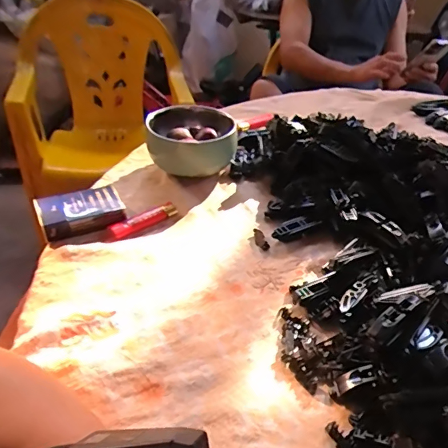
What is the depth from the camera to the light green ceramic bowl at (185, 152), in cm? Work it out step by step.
Opposite edges: (145, 140), (238, 140)
True size across the view: about 13.1 cm
Size in the image = 238 - 145 = 93 px
Focal length: about 430 px
Depth = focal length * true size / size in the image = 430 * 13.1 / 93 = 60.6 cm
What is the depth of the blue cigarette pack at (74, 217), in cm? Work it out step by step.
Opposite edges: (39, 223), (123, 202)
True size across the view: about 9.9 cm
Size in the image = sqrt((123 - 39)^2 + (223 - 202)^2) = 87 px
Depth = focal length * true size / size in the image = 430 * 9.9 / 87 = 48.9 cm
